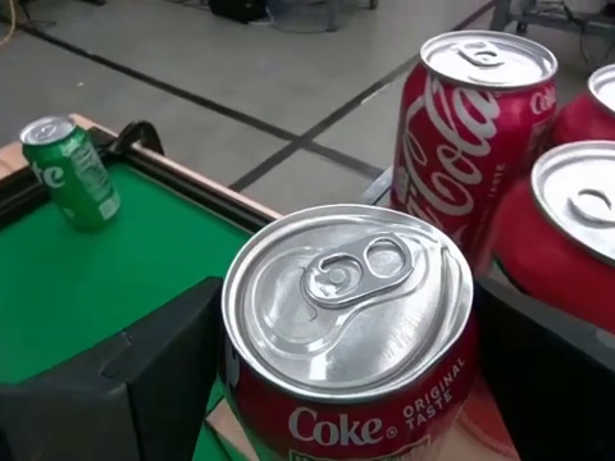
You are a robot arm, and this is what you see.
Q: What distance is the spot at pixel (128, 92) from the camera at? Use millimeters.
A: 2474 mm
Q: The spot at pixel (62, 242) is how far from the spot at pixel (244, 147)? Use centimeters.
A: 159.5 cm
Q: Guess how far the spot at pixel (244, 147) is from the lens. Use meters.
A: 2.026 m
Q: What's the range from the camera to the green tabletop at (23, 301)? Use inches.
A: 17.0 in
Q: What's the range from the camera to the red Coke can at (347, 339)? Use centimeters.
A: 8.5 cm
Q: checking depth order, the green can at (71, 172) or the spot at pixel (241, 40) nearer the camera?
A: the green can at (71, 172)
